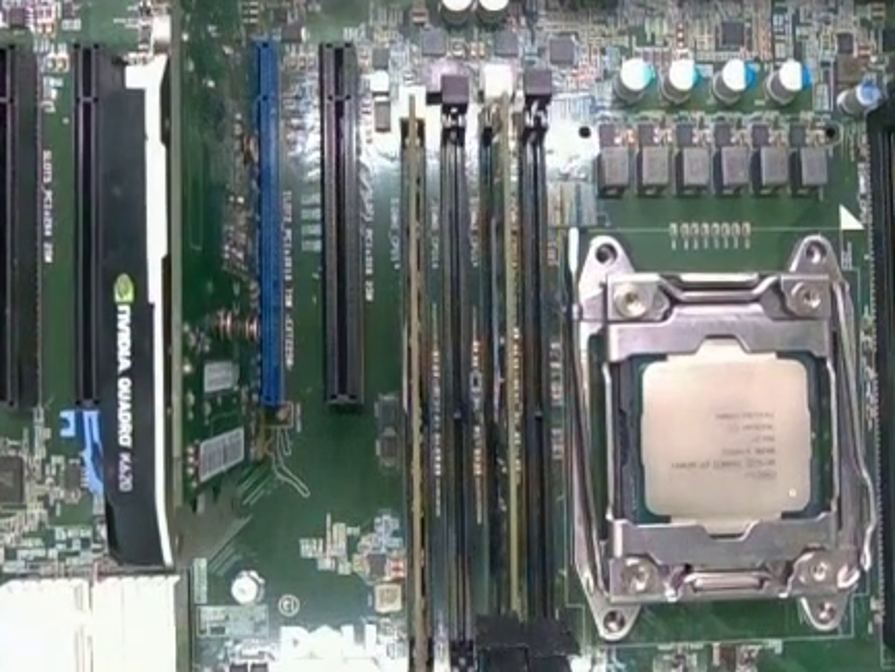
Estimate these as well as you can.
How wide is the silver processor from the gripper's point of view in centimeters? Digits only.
4.4
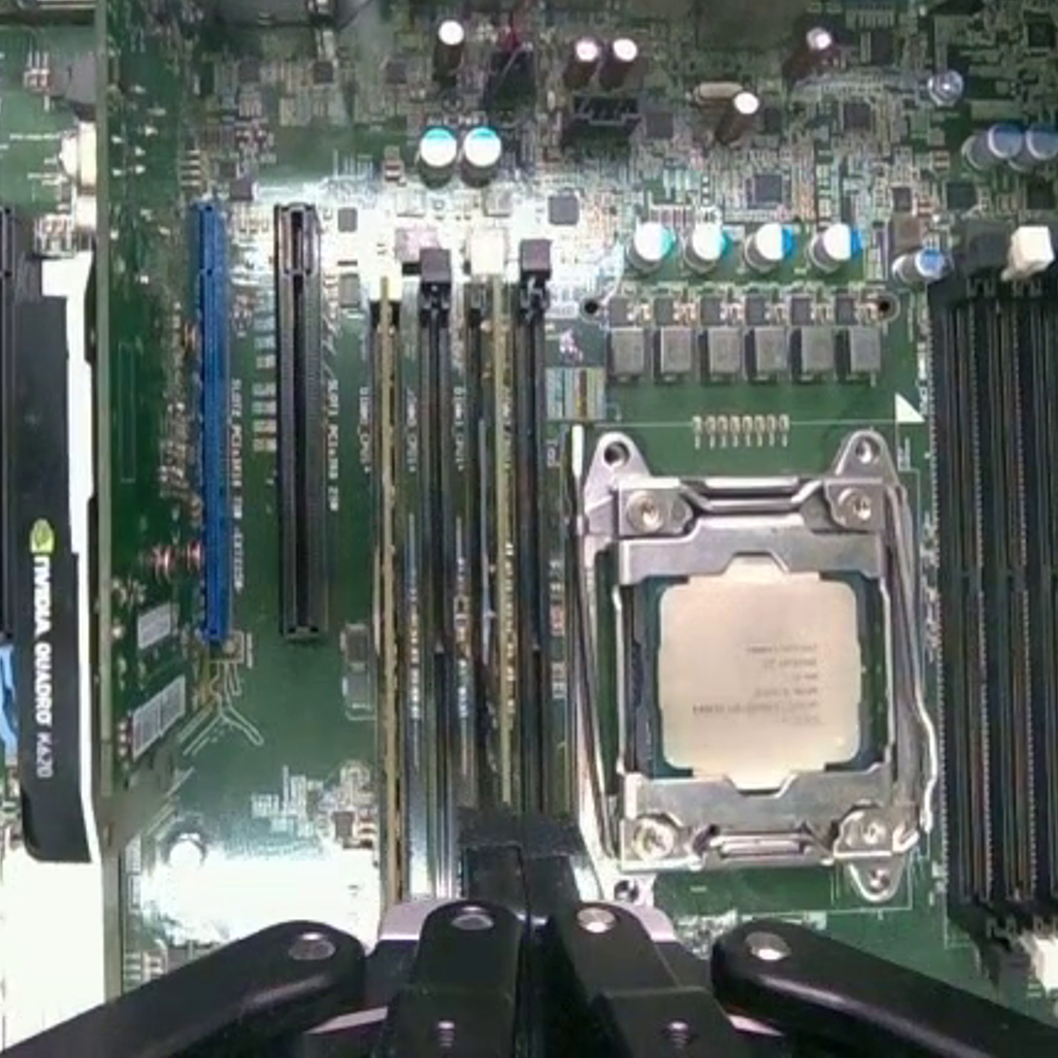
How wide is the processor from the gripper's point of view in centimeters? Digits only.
4.4
